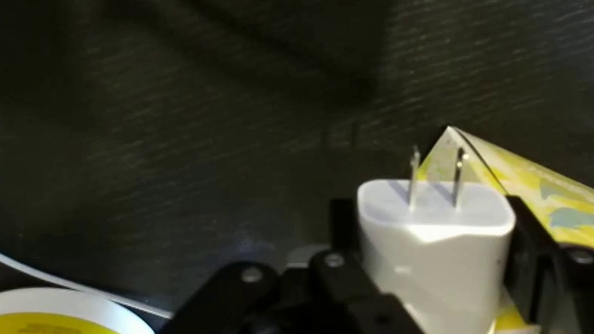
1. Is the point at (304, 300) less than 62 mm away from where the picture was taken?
nope
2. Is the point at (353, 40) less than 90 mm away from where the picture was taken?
nope
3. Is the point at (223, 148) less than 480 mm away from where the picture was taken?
yep
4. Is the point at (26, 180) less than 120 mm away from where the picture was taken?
nope
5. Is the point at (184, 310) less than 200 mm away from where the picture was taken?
yep
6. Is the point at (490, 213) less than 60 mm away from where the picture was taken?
nope
